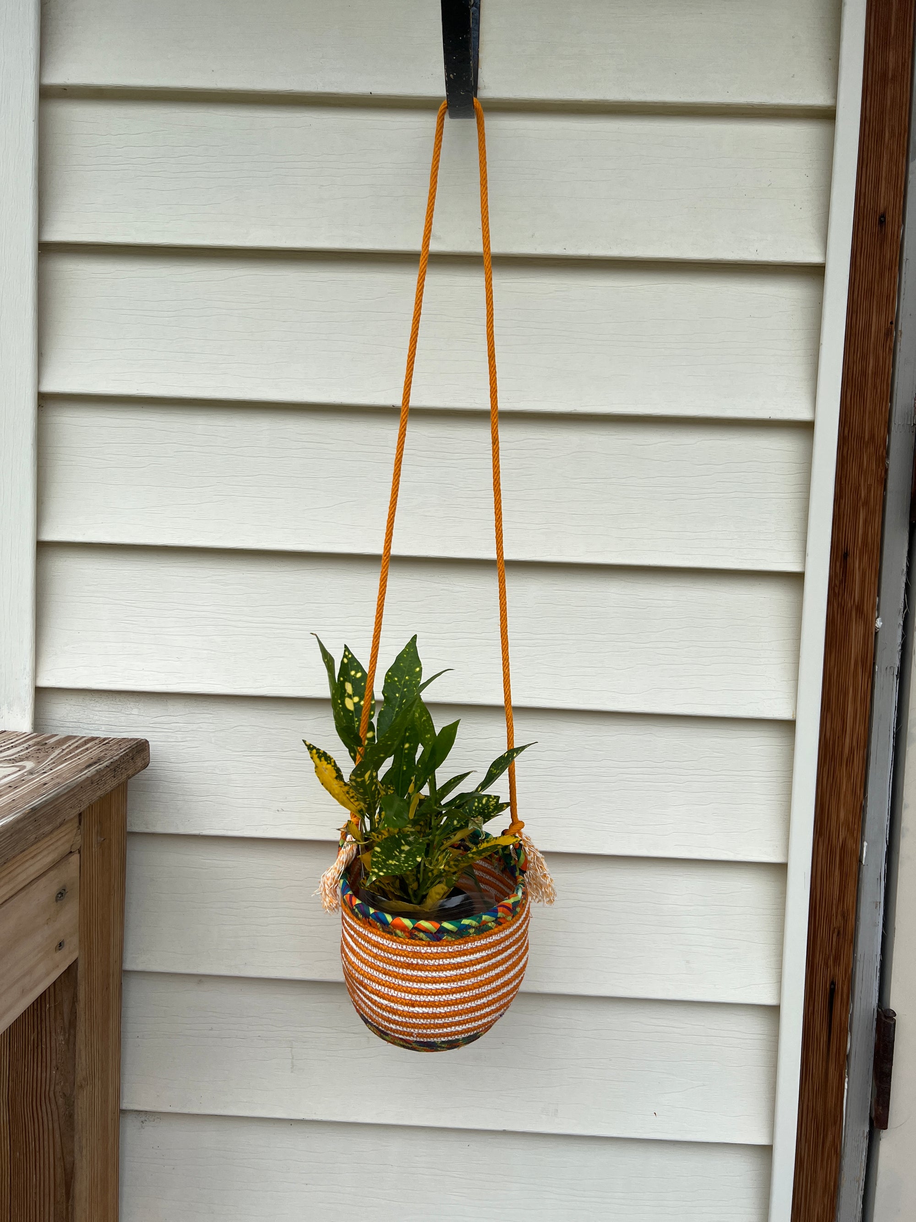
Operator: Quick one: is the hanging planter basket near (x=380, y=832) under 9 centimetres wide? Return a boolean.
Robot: false
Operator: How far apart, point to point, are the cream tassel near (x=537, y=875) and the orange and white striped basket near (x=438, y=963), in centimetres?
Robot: Roughly 11.3 centimetres.
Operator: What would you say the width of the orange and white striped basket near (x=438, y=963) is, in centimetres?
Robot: Best guess: 14.4 centimetres.
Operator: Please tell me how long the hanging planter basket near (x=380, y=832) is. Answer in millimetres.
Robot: Around 699 millimetres, longest side.
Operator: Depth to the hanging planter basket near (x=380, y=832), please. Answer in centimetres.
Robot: The hanging planter basket near (x=380, y=832) sits about 74.7 centimetres away.
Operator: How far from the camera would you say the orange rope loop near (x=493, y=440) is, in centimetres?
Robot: Close to 80.2 centimetres.
